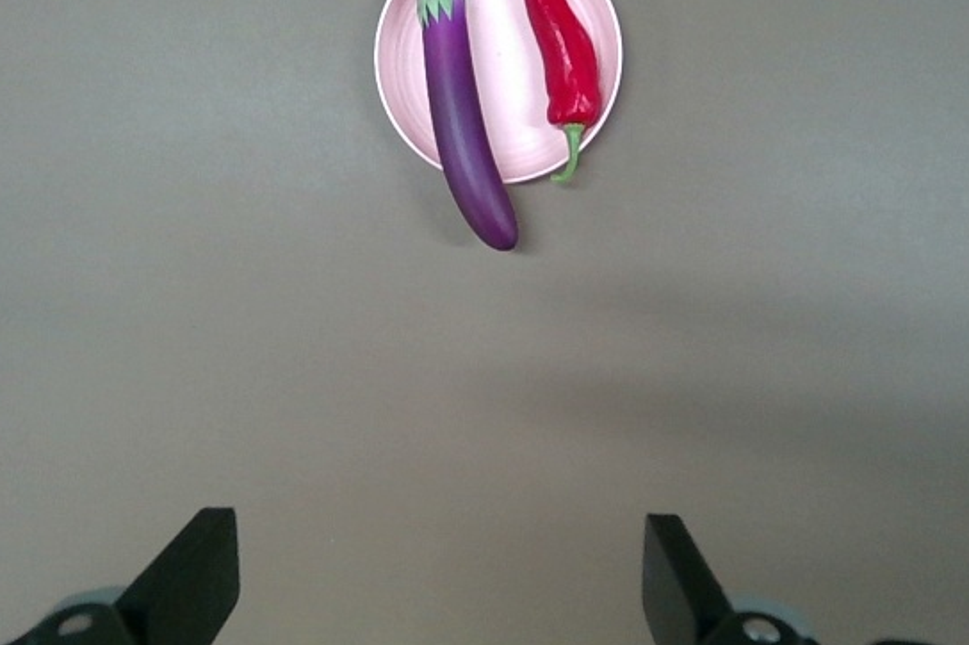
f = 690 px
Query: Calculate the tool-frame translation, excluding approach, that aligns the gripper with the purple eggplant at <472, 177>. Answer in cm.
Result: right by 0.1 cm, then up by 11.8 cm
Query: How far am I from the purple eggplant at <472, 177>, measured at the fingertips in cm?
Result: 39.2 cm
